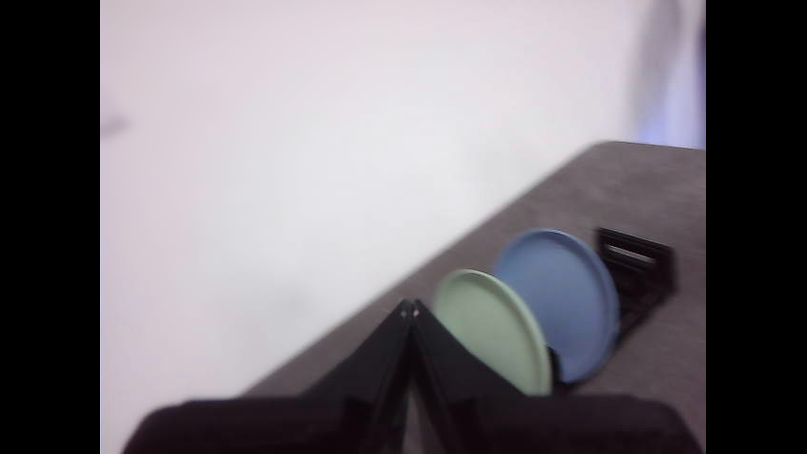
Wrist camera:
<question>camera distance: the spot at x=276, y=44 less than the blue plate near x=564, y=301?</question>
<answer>No.</answer>
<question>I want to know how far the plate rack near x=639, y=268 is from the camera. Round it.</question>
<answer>The depth of the plate rack near x=639, y=268 is 25 inches.</answer>
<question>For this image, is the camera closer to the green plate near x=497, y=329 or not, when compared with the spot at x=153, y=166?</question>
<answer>Yes.</answer>
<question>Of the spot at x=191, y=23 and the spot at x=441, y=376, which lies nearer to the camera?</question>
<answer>Weighing the spot at x=191, y=23 against the spot at x=441, y=376 for camera distance, the nearer is the spot at x=441, y=376.</answer>
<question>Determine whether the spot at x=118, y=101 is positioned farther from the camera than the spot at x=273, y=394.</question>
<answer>No.</answer>
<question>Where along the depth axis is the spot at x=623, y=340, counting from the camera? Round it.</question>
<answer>Seen from the camera, the spot at x=623, y=340 lies at a depth of 24 inches.</answer>
